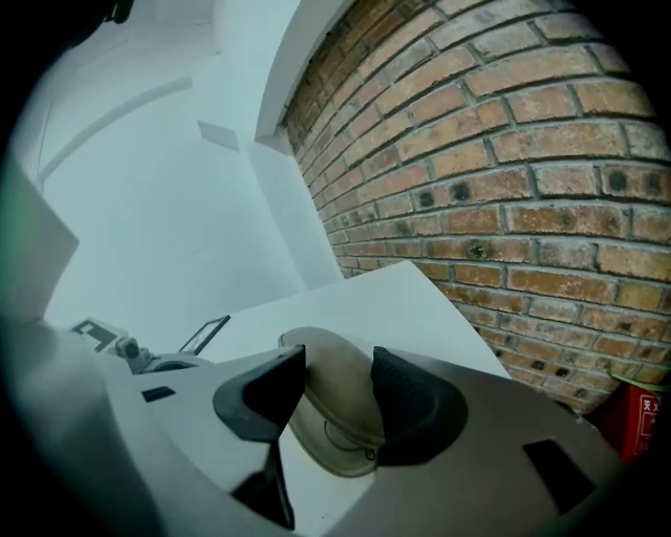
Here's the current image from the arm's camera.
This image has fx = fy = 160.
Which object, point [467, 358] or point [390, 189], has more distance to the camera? point [390, 189]
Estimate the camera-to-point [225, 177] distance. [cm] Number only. 61.5
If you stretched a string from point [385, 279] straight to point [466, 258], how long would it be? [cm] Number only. 19.1
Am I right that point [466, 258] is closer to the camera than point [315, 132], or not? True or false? true
